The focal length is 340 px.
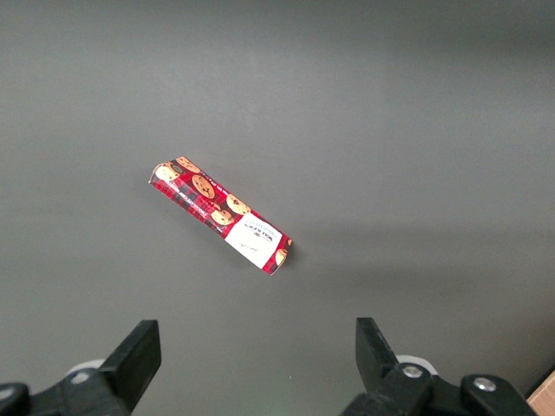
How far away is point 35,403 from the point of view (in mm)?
92

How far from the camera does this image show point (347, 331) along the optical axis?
64.7 cm

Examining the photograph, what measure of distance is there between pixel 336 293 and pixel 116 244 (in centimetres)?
39.6

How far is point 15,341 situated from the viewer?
2.051 feet

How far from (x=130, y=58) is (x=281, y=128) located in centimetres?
25.6

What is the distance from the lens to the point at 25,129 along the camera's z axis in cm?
53.8

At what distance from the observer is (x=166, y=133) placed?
54.1 cm

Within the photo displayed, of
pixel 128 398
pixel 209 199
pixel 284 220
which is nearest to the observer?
pixel 128 398

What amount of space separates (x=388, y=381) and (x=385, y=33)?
0.538 m

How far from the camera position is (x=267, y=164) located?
1.813 feet

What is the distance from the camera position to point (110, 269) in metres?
0.590

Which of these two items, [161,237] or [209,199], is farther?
[161,237]

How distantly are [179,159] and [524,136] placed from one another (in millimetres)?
560

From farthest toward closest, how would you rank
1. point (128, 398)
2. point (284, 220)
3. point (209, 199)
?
point (284, 220)
point (209, 199)
point (128, 398)

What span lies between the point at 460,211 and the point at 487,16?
0.985 feet

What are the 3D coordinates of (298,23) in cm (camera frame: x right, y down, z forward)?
(2.8, -28.4, 50.4)

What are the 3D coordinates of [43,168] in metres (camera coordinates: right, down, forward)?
(-0.389, -0.073, 0.551)

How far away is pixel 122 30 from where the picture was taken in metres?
0.506

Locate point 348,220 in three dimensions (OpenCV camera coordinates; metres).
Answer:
(0.116, 0.014, 0.574)

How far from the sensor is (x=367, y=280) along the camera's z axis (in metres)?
0.599

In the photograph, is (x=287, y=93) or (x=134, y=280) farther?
(x=134, y=280)

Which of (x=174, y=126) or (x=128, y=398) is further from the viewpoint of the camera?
(x=174, y=126)

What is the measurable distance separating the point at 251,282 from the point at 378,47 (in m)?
0.435
